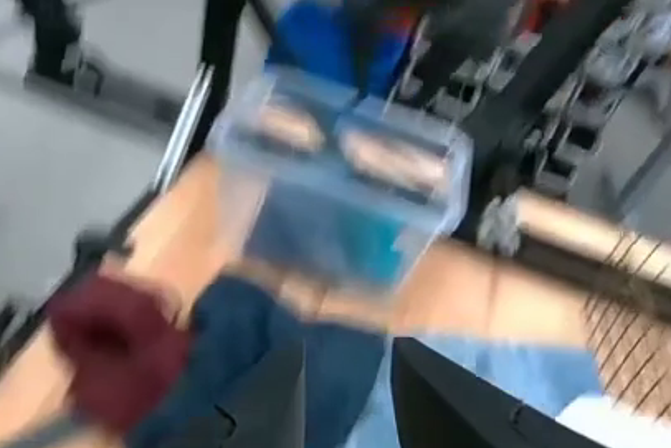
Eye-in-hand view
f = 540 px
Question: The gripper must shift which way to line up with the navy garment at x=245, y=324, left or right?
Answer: Left

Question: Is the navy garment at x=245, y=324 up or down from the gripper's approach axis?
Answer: Down

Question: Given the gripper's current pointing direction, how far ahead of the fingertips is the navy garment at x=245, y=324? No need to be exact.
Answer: Roughly 13 in

